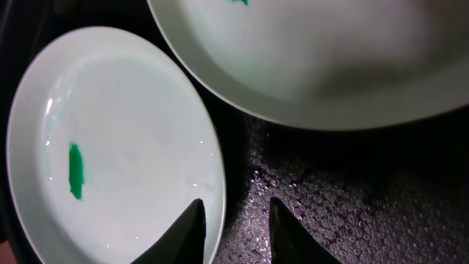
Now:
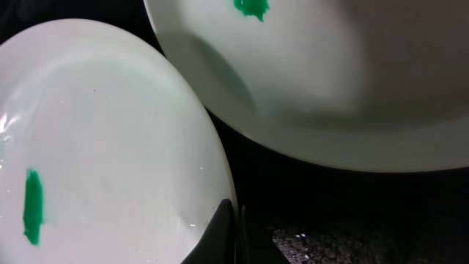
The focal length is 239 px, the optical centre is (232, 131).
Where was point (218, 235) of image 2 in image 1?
on the gripper
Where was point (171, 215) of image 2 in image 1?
[186, 171]
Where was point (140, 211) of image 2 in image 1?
[161, 169]
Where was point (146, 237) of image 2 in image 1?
[168, 189]
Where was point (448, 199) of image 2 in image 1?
[421, 149]
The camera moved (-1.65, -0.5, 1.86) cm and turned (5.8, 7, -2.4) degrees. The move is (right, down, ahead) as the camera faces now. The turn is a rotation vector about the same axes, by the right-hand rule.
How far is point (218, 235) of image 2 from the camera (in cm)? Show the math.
Same point in image 1: it moves with the camera, so can't triangulate
Depth by eye: about 6.5 cm
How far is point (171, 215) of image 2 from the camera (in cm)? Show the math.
Same point in image 1: (186, 171)
Lens distortion: small
With the camera's turn undone = (186, 171) rotated by (-5.8, -7, 2.4) degrees = (151, 195)
Disparity in x = 151 - 171 = -20 px
Pixels from centre = 151 - 232 = -81 px
Depth = (focal length * move right - pixels from centre * move ahead) / disparity = (239 * (-1.65) - (-81) * 1.86) / (-20) = (-394.35 - (-150.66)) / (-20) = -243.69 / (-20) = 12.2 cm
